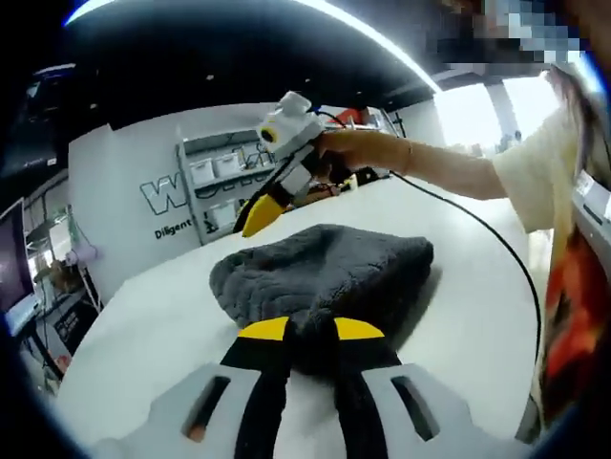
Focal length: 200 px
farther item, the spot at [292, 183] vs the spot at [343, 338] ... The spot at [292, 183].
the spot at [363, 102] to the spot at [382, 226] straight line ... 541 centimetres.
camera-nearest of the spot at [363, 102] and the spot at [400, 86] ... The spot at [400, 86].
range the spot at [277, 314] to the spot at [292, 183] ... 13 centimetres.
